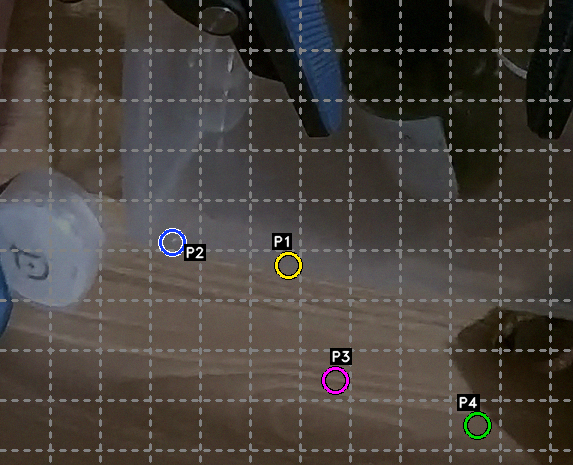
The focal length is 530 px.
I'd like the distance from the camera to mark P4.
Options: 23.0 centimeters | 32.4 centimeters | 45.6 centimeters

23.0 centimeters

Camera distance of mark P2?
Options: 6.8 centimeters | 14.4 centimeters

14.4 centimeters

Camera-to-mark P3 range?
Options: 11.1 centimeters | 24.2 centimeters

24.2 centimeters

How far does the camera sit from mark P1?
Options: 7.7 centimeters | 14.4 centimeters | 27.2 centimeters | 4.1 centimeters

14.4 centimeters

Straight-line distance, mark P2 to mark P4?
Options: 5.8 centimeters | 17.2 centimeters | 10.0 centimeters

17.2 centimeters

